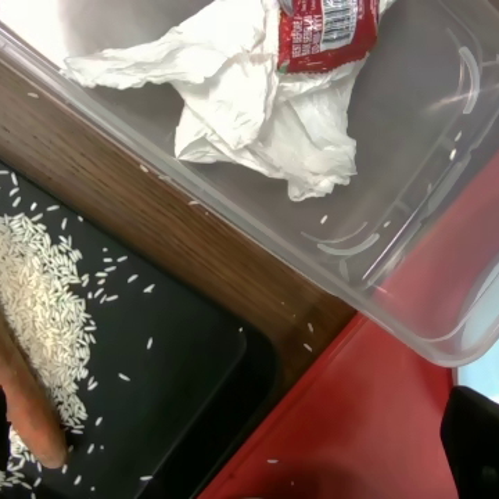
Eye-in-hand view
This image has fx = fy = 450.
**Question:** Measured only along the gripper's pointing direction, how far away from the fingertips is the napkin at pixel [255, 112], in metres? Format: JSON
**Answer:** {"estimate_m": 0.151}

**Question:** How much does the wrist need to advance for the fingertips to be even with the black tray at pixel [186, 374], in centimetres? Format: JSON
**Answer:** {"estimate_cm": 14.3}

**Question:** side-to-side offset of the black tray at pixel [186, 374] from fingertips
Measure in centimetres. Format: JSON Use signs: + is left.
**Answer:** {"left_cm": 2.5}

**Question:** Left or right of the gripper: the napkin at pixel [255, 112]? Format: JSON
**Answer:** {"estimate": "right"}

